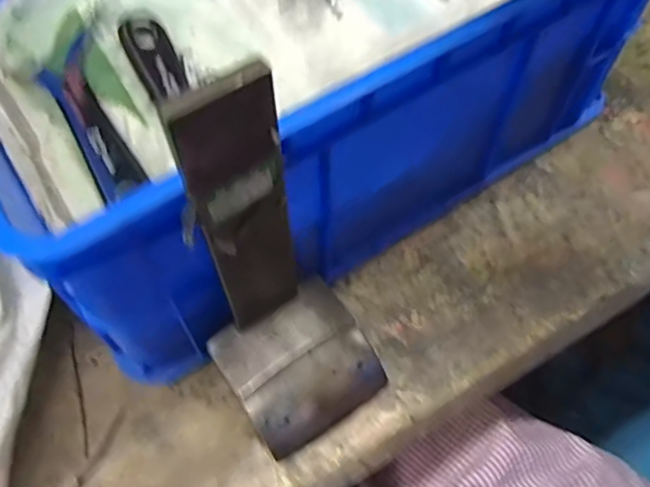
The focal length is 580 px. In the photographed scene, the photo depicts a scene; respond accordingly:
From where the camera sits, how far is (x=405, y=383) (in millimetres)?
433

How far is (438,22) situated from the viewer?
0.460 m

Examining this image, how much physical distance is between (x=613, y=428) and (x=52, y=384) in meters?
1.154

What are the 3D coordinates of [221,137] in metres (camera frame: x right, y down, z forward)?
(-0.044, -0.046, 0.247)

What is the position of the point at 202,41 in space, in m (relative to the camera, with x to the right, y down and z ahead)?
(-0.095, -0.156, 0.447)

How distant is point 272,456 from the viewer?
0.406 m

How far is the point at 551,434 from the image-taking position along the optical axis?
0.523m

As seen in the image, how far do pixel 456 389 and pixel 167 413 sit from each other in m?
0.214

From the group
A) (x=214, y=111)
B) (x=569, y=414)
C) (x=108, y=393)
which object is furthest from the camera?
(x=569, y=414)

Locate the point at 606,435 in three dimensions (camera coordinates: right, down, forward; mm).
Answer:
(579, 397, 1214)

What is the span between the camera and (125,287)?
331 mm

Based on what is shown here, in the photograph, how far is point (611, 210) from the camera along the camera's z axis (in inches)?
20.26

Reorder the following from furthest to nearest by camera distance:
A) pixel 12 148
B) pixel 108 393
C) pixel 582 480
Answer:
pixel 582 480 > pixel 108 393 > pixel 12 148

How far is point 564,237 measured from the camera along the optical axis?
1.629 feet

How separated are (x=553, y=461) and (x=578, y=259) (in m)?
0.171

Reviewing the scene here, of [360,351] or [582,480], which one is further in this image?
[582,480]

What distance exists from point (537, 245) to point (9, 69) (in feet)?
1.496

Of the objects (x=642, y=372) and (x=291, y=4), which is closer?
(x=291, y=4)

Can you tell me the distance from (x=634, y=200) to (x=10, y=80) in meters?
0.534

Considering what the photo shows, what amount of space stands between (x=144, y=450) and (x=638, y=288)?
1.321 feet

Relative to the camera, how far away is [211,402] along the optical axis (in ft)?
1.403

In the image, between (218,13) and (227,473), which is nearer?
(227,473)

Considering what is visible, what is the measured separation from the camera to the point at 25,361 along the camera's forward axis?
0.407m
